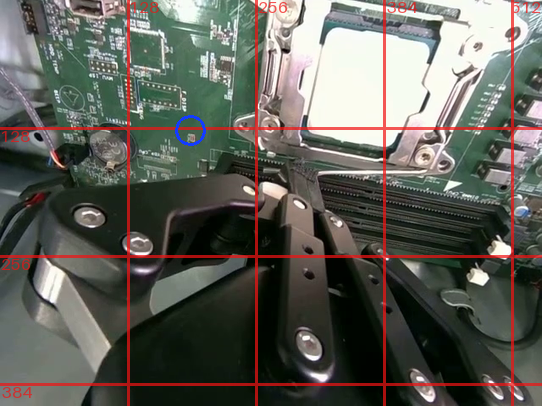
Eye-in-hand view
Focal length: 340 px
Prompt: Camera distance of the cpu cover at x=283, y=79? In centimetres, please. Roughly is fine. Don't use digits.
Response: fourteen centimetres

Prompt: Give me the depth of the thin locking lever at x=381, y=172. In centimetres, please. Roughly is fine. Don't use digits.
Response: sixteen centimetres

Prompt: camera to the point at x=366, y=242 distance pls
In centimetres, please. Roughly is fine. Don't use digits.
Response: nineteen centimetres

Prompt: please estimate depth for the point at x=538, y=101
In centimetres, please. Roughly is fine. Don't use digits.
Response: thirteen centimetres

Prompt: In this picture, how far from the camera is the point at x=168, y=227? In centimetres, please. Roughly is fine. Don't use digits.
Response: eight centimetres

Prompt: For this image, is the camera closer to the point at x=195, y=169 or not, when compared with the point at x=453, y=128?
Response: no

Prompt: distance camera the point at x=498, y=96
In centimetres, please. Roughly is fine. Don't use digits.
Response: thirteen centimetres

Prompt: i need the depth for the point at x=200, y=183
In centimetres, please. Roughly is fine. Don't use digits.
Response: eleven centimetres

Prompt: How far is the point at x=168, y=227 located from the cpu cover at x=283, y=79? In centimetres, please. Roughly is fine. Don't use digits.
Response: eight centimetres

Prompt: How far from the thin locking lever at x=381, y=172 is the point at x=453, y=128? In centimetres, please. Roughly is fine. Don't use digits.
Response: three centimetres

